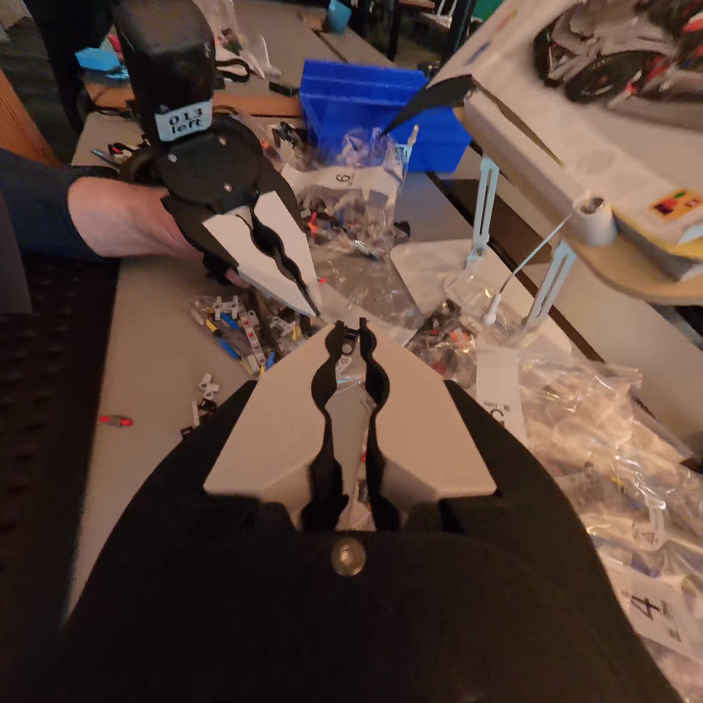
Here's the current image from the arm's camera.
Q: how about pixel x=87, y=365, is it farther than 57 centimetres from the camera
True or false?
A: False
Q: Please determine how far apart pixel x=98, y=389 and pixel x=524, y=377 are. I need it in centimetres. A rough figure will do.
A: 38 centimetres
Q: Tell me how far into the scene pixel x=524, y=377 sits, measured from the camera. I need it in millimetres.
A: 280 millimetres
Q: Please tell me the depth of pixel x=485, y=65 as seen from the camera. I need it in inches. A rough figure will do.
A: 11 inches
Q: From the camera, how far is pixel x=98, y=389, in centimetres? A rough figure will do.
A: 25 centimetres
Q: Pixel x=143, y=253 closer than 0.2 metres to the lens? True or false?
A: False
